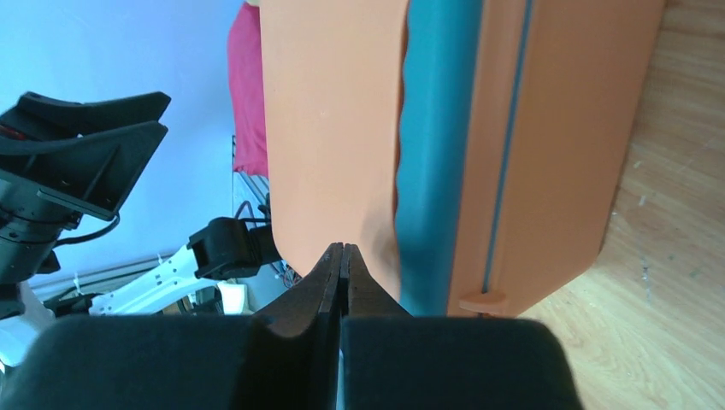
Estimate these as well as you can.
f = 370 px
Comparing how far point x=638, y=360 and point x=96, y=49 are from the camera, the farther is point x=96, y=49.
Point x=690, y=383 lies at roughly 0.20 metres from the camera.
The distance from the camera to point x=88, y=205 exceeds that to point x=325, y=260 by 0.16 metres.
The distance from the camera to point x=498, y=146 is 0.12 metres.
distance from point x=325, y=260 to point x=690, y=383 is roughly 0.22 metres
By my estimate, point x=356, y=218 is 0.16 metres from the camera.
The distance of point x=638, y=360 from point x=88, y=205 is about 0.39 metres.
